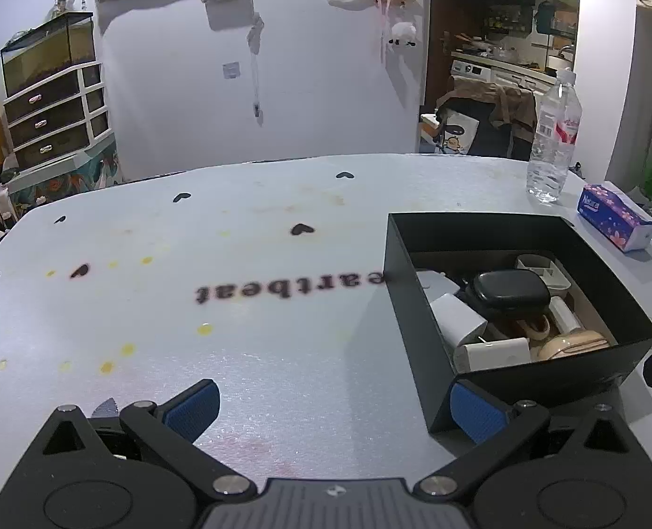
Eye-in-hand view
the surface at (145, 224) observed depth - 0.444 m
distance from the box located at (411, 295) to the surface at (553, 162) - 0.409 m
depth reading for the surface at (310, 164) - 0.584 m
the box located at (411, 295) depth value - 0.244 m
